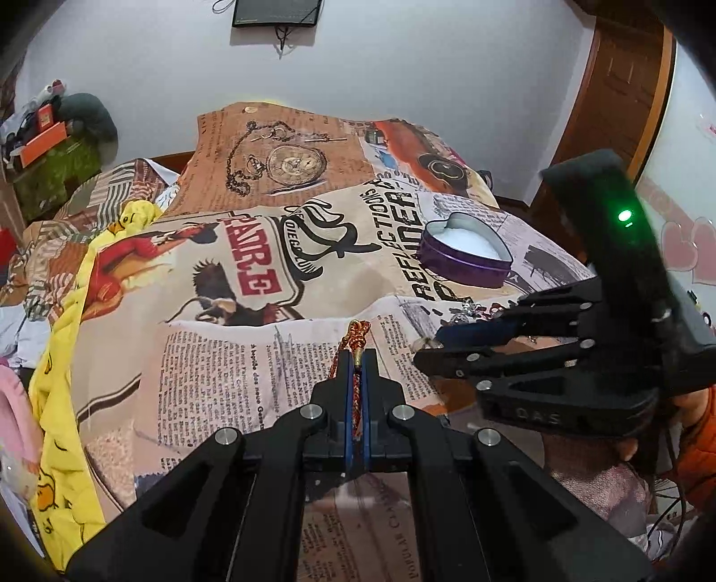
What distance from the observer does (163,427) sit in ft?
0.384

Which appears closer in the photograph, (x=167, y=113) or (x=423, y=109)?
(x=167, y=113)

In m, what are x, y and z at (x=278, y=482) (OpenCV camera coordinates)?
(-0.018, 0.044, 0.049)

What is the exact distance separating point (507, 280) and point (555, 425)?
234 millimetres

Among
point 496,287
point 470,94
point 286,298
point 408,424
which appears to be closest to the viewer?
point 408,424

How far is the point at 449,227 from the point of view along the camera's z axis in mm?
293

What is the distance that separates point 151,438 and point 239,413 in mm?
63

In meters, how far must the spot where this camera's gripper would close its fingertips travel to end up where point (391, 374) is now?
0.043

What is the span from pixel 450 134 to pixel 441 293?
1651mm

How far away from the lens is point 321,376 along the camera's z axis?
0.171 meters

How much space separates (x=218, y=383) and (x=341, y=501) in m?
0.100

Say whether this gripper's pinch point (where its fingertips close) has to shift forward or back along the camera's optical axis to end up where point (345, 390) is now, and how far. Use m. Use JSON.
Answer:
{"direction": "back", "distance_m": 0.041}

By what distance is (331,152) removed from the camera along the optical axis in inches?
21.77

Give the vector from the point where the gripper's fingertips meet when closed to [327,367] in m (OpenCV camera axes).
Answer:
(-0.020, 0.017, 0.046)

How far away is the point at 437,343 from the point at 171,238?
27.1 centimetres

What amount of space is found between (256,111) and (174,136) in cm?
97.0

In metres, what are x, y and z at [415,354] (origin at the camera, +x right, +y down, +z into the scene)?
(0.038, 0.045, 0.181)

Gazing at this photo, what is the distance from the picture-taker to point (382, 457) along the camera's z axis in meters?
0.063

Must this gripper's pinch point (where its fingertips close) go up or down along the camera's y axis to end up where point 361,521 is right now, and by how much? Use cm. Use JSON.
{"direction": "down", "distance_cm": 8.5}

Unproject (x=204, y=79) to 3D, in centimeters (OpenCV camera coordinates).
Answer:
(-75.3, -102.2, 89.3)

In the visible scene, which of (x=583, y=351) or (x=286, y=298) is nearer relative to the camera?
(x=583, y=351)

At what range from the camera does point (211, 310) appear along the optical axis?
189 mm

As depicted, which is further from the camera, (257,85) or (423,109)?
(423,109)

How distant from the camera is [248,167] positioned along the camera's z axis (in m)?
0.482

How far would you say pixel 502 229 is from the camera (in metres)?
0.374

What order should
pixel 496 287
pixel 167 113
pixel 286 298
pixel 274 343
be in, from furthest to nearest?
pixel 167 113, pixel 496 287, pixel 286 298, pixel 274 343

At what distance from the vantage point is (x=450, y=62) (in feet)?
3.587
